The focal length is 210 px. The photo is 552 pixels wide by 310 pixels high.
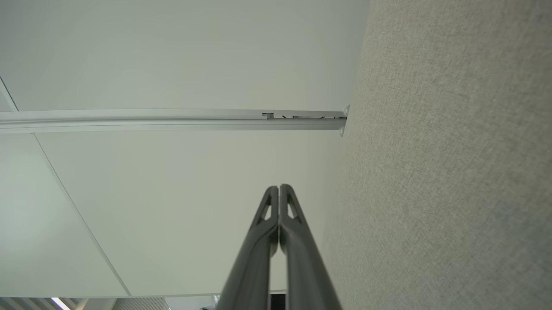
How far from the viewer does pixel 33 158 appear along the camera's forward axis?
71.3 cm

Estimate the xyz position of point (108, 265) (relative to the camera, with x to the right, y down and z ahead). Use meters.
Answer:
(-0.785, 0.525, 0.982)

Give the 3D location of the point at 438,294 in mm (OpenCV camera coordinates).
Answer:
(121, 103, 151)

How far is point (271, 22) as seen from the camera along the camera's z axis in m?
0.564

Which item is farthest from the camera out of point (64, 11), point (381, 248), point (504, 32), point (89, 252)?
point (89, 252)

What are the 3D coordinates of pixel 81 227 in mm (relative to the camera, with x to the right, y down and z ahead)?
(-799, 304, 860)

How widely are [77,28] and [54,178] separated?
0.549 meters

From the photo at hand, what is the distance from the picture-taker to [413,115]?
0.197 meters

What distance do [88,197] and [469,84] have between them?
1.113 meters

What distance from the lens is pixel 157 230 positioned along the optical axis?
911mm

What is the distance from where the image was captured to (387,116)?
0.246 m

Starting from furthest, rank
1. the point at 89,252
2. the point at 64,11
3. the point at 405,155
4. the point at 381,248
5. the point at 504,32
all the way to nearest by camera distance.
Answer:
the point at 89,252 > the point at 64,11 > the point at 381,248 > the point at 405,155 > the point at 504,32

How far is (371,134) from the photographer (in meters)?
0.281

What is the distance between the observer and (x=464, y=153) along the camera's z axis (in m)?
0.139

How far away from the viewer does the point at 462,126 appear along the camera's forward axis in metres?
0.141

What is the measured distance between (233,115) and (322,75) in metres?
0.298

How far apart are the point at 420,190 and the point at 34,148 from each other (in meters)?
1.081

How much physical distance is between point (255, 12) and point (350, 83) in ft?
1.097

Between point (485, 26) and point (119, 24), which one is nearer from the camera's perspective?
point (485, 26)

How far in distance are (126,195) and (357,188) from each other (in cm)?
86.2

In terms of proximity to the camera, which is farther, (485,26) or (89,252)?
(89,252)

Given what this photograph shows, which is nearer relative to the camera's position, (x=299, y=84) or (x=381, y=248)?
(x=381, y=248)

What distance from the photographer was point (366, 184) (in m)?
0.283
